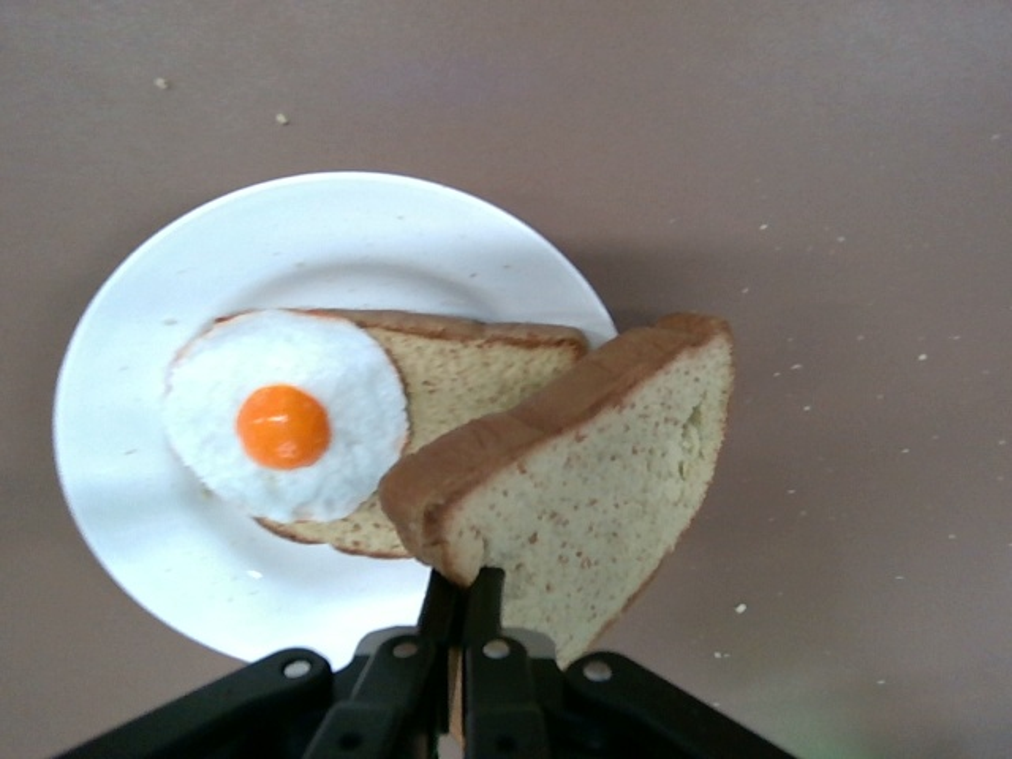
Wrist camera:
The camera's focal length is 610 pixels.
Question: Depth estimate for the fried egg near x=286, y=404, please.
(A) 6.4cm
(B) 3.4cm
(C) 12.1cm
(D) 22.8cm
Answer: (D) 22.8cm

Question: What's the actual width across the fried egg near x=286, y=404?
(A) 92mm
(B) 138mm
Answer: (A) 92mm

